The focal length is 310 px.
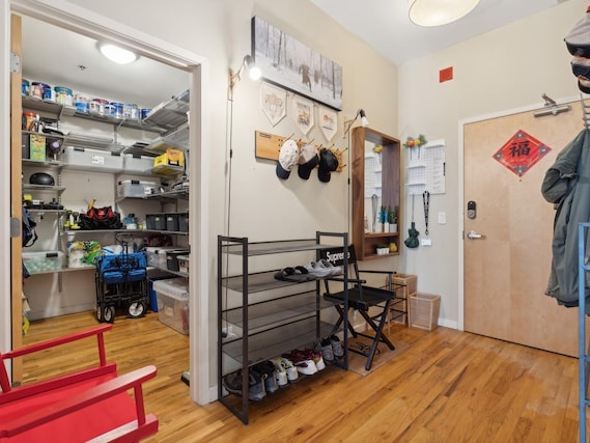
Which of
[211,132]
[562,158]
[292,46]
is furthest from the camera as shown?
[292,46]

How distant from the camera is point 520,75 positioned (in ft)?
9.65

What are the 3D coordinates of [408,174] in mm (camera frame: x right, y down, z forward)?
(1313, -546, 3660)

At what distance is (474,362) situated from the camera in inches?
100

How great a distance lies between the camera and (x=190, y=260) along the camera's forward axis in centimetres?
198

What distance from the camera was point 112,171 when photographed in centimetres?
391

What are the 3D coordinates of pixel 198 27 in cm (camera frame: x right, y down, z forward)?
(-60, -120, 188)

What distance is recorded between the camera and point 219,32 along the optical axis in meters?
1.98

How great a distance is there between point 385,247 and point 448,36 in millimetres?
2227

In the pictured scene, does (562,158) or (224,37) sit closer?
(562,158)

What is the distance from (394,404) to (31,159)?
13.1 feet

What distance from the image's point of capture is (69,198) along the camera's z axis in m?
3.74

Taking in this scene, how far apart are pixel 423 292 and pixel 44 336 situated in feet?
13.1

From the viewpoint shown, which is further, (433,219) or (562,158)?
(433,219)

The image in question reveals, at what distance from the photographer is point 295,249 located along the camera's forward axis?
2066 millimetres

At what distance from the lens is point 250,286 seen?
6.54 feet

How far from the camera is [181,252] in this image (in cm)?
316

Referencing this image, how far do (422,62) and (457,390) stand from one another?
3.28 meters

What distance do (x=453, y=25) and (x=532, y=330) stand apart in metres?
2.90

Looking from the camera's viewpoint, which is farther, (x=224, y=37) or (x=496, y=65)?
(x=496, y=65)

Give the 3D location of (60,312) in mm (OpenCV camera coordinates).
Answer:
(-2852, 1108, 3623)

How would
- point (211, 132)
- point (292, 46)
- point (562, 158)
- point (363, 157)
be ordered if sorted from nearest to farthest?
point (562, 158)
point (211, 132)
point (292, 46)
point (363, 157)

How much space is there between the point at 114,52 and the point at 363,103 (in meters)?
2.40
